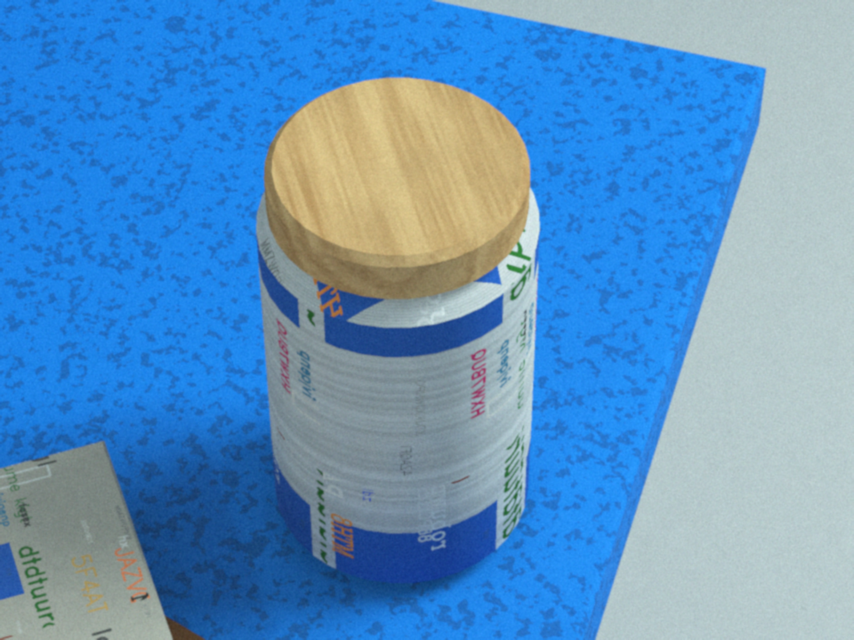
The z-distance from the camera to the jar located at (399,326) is 615 mm.
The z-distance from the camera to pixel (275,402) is 669 mm.
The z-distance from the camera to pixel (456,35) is 844 mm.
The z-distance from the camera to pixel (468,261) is 609 mm.
